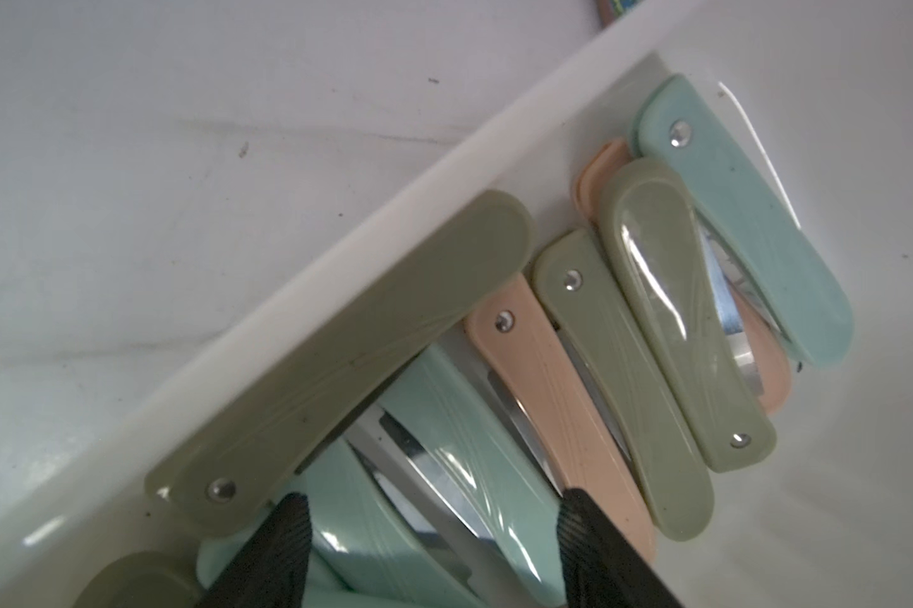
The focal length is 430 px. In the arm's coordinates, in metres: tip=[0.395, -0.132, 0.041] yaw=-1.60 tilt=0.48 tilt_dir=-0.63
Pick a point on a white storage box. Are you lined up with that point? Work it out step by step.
White storage box: at (882, 567)
Where the gripper would land: (393, 455)
Error right in the image ≈ 0.129 m
Error up in the image ≈ -0.030 m
Image right, in the arm's axes = (cos(yaw), sin(yaw)) = (cos(-1.60), sin(-1.60)) = (-0.029, -1.000)
Image up, in the arm's axes = (-sin(yaw), cos(yaw)) = (1.000, -0.029)
Move = error right × image right + error up × image up = 0.129 × (-0.029, -1.000) + (-0.030) × (1.000, -0.029) = (-0.034, -0.128) m
Goal = tip + move = (0.395, -0.132) + (-0.034, -0.128) = (0.361, -0.260) m
Distance to move = √((-0.034)² + (-0.128)²) = 0.132 m
Lined up (within 0.02 m)? 0.132 ≥ 0.02, so no
